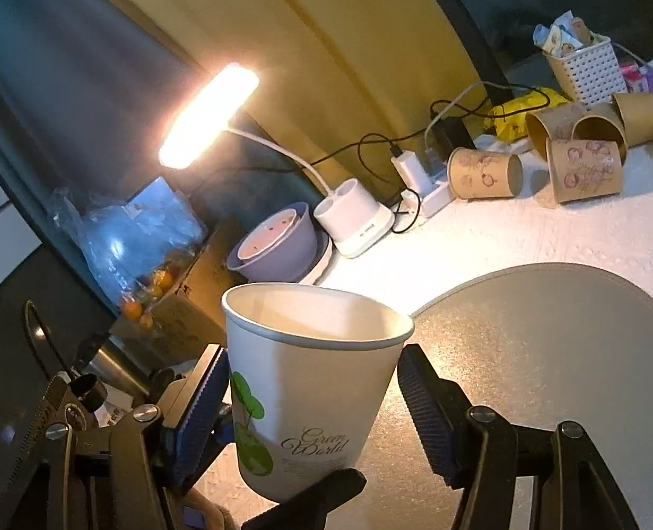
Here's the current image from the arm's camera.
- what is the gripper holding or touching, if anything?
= a white paper cup
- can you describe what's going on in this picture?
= a black gripper is at a white paper cup over a cluttered table with a lit lamp, brown paper cups, bowls and a power strip.
- I need to know: is the cup located at column 311, row 392 nearer the camera than point column 218, row 186 is?
= Yes.
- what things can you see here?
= paper cups, lamp, bowls, power strip, cables, white basket, plastic bag, curtains
- Please identify which of point column 233, row 31 and point column 476, row 280 is nearest the camera.
= point column 476, row 280
